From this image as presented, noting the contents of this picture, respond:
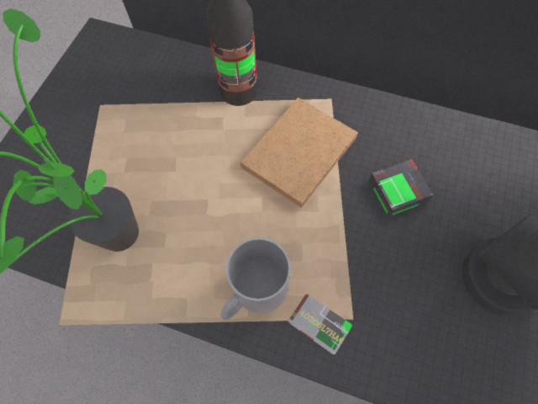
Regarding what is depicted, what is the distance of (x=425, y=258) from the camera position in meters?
0.69

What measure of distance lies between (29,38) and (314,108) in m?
0.50

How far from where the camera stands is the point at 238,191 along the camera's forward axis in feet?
2.44

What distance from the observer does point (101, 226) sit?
0.63m

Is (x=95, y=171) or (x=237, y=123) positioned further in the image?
(x=237, y=123)

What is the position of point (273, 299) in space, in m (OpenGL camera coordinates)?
(0.006, -0.136, -0.581)

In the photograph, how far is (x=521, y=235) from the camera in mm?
552

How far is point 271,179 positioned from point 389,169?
0.684 feet

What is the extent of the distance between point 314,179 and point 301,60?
42.5 centimetres

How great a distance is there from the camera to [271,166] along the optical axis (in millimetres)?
742

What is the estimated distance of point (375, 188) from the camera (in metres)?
0.73

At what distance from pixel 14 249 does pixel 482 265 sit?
0.62 meters

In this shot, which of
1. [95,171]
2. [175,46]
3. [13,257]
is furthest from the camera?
[175,46]

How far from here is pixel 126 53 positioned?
88.8cm

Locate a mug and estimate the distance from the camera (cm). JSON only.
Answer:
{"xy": [257, 277], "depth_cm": 67.5}

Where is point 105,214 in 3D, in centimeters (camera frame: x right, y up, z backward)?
(-25.2, -1.9, -63.8)

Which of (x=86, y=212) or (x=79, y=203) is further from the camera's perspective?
(x=86, y=212)

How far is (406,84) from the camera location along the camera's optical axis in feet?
3.20
